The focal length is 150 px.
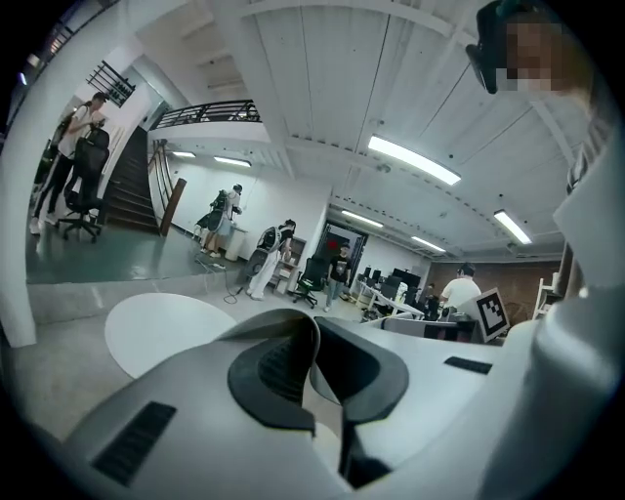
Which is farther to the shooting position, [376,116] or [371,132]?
[371,132]

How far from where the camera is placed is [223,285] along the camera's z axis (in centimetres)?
218.9

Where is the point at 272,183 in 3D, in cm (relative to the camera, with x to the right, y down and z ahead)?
(-98.2, -168.1, 359.2)

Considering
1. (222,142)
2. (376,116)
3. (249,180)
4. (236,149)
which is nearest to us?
(376,116)

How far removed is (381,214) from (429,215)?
4.565 feet

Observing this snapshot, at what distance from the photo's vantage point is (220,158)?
3.11 m

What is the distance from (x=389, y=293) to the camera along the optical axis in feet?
8.88

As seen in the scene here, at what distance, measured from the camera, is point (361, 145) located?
1.99m

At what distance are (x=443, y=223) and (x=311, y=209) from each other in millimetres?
3368

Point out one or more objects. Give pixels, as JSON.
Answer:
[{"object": "staircase", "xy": [128, 190]}, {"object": "round table", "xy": [161, 332]}]

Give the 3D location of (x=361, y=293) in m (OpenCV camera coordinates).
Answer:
(1.644, 1.478, 4.520)

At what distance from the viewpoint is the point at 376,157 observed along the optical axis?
2.11 m

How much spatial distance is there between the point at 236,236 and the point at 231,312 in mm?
1875

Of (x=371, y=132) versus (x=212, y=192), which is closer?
(x=371, y=132)

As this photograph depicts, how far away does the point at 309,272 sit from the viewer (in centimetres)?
349.4

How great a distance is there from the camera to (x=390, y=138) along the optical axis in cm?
161.9

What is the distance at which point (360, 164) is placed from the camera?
216.5 centimetres

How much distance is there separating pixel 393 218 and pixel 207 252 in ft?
16.27
